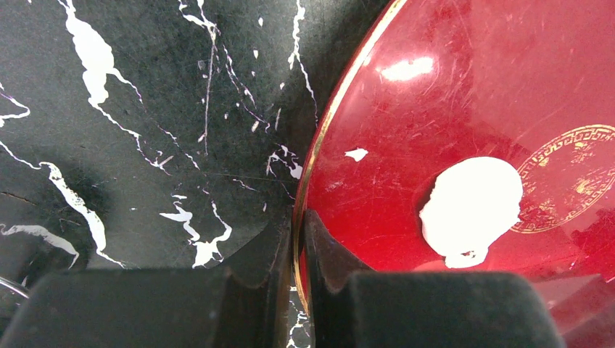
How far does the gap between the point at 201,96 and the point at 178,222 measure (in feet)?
0.20

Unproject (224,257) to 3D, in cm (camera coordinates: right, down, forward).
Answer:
(-4.0, 4.1, 16.0)

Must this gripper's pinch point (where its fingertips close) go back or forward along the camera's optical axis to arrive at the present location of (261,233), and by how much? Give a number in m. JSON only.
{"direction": "back", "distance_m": 0.041}

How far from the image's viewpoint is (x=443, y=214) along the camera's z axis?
161 mm

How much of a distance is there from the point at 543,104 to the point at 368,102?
8.3cm

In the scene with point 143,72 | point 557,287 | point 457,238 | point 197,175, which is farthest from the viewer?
point 557,287

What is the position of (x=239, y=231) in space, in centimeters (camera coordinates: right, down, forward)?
(-3.0, 2.7, 15.3)

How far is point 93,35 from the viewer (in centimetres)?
9.9

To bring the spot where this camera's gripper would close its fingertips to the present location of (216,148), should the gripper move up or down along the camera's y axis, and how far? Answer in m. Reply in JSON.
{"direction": "up", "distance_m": 0.029}

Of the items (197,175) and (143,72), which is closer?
(143,72)

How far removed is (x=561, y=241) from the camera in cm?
19.5

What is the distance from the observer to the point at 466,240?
175 mm

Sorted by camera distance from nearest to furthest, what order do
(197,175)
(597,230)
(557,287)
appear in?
(197,175), (597,230), (557,287)

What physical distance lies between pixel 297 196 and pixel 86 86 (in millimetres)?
86

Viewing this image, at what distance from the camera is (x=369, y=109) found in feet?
0.41

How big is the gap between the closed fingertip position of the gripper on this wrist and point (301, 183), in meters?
0.03

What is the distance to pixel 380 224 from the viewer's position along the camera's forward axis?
16.0 cm

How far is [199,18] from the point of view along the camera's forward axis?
0.10 meters

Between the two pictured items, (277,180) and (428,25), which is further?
(277,180)

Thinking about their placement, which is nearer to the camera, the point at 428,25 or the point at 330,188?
the point at 428,25

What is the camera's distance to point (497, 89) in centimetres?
13.0

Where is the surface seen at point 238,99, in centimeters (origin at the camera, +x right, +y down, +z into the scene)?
(-2.4, -2.9, 11.8)

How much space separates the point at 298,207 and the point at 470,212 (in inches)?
3.75

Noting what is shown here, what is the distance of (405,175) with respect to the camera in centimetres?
14.6

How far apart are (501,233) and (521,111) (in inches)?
3.00

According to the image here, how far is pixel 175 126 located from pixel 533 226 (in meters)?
0.20

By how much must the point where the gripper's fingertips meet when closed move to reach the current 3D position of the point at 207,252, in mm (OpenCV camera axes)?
(-45, 20, 7)
